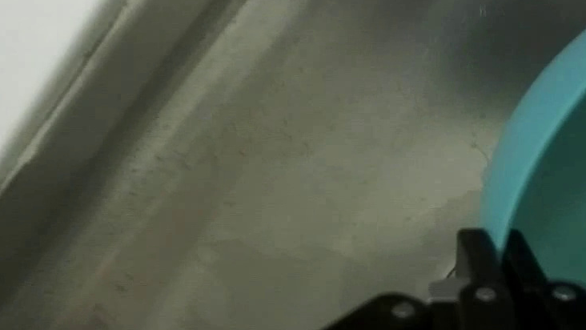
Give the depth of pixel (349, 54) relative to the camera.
0.342 m
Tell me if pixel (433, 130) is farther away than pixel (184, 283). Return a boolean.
false
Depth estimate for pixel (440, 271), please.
0.383 m
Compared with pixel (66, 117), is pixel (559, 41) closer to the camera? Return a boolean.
false
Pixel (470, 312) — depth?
0.114 m
